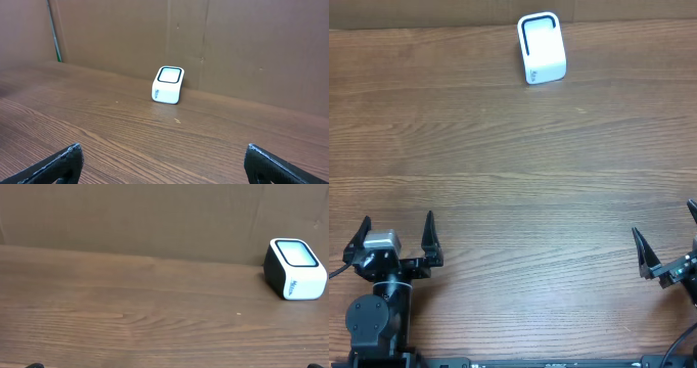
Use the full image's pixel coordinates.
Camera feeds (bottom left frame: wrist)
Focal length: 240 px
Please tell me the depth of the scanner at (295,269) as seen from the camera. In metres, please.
Its depth is about 0.460 m.
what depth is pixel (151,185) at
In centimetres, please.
I'd say 57.8 cm.
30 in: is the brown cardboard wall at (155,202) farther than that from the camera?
no
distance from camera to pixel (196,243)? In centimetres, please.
Roughly 62.4 cm.
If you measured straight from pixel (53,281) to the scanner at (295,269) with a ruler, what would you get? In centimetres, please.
Straight line: 48.0 cm.
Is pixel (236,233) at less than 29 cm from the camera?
no
